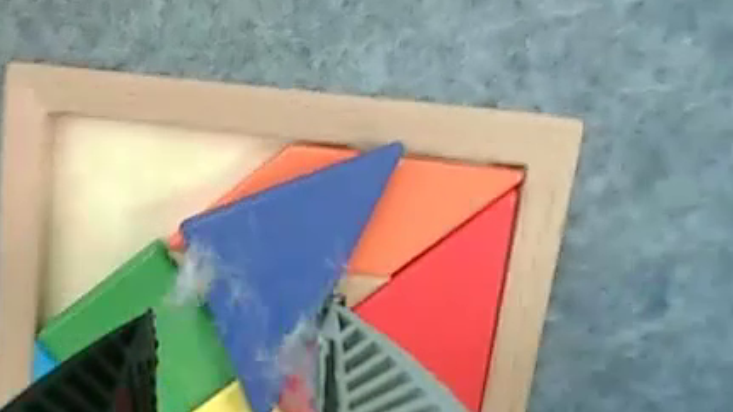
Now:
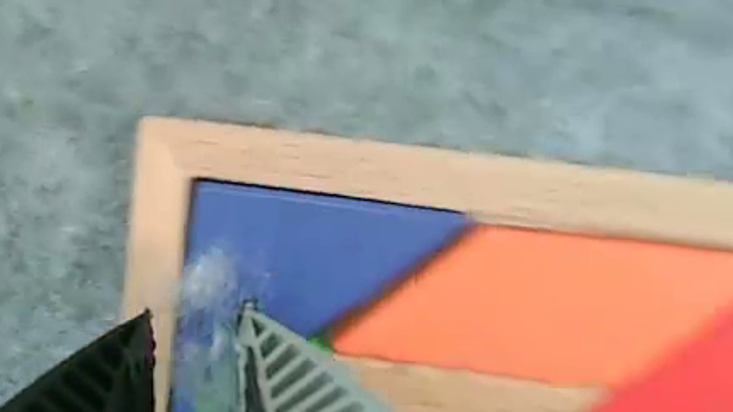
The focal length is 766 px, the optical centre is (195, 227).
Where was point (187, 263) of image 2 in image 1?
[52, 185]
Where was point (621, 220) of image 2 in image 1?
[399, 139]
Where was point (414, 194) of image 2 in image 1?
[236, 122]
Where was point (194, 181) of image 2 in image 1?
[55, 116]
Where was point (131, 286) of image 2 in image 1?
[6, 208]
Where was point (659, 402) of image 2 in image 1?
[435, 288]
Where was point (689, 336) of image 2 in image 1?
[456, 233]
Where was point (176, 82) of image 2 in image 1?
[43, 32]
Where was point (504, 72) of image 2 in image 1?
[310, 20]
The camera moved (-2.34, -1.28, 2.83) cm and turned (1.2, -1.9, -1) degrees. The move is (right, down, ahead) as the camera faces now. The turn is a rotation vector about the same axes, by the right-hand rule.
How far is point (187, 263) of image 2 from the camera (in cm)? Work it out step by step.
Match in image 1: (52, 185)
Lens distortion: small
Without the rotation = (52, 185) rotated by (-1.2, 1.9, 1) degrees = (79, 199)
Shift in x = 79 - 187 = -108 px
Pixels from centre = 79 - 195 = -116 px
Depth = (focal length * move right - pixels from centre * move ahead) / shift = (766 * (-2.34) - (-116) * 2.83) / (-108) = (-1792.44 - (-328.28)) / (-108) = -1464.16 / (-108) = 13.6 cm
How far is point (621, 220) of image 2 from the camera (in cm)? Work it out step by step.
Match in image 1: (399, 139)
Lens distortion: small
Without the rotation = (399, 139) rotated by (-1.2, 1.9, 1) degrees = (427, 158)
Shift in x = 427 - 621 = -194 px
Pixels from centre = 427 - 195 = 232 px
Depth = (focal length * move right - pixels from centre * move ahead) / shift = (766 * (-2.34) - 232 * 2.83) / (-194) = (-1792.44 - 656.56) / (-194) = -2449 / (-194) = 12.6 cm
